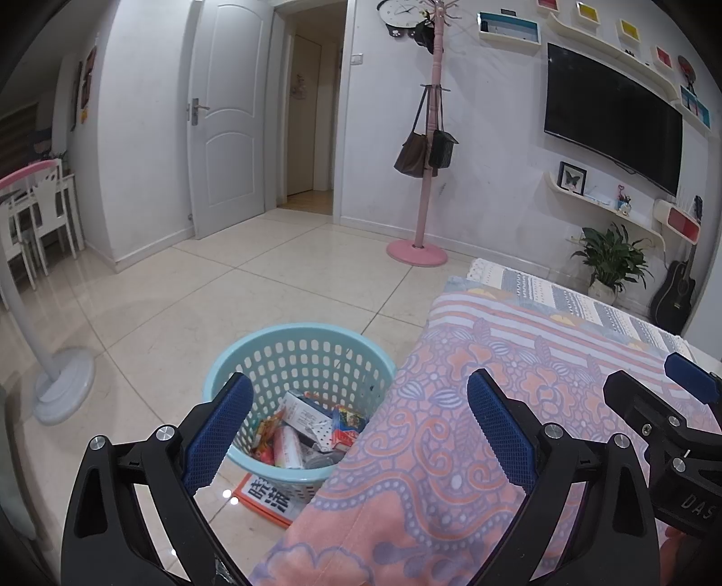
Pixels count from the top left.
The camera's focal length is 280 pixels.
Let me know the depth of the spot at pixel (252, 178). (Unit: m) Round it.
2.1 m
How far into the scene is the tiled floor at (280, 288), counting from the camera? (Unit: m) Round it.
1.2 m
At what distance from the camera does the spot at pixel (256, 76) appear? (Unit: m) Round it.
1.6 m
Depth-wise, the spot at pixel (408, 503) or the spot at pixel (398, 275): which comes first?
the spot at pixel (408, 503)
For the log: distance between the tiled floor at (280, 288) and the spot at pixel (255, 522)? (Unit: m) Round it.
1.0 m
